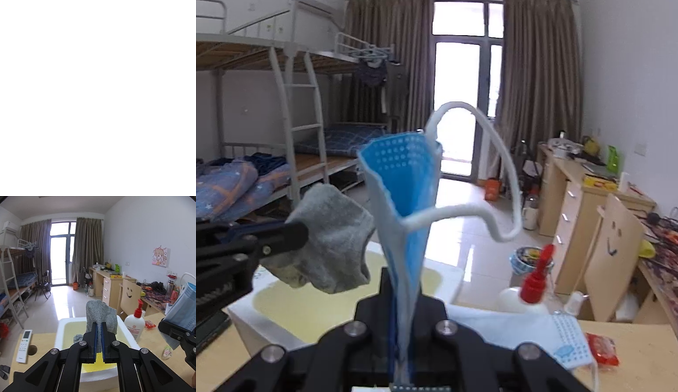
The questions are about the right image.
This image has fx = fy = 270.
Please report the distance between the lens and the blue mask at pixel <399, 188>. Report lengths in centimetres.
8.4
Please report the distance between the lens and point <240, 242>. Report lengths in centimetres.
11.9
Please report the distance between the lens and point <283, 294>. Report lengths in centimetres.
22.5
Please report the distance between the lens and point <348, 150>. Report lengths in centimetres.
281.4
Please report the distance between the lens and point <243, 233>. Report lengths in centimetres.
13.3
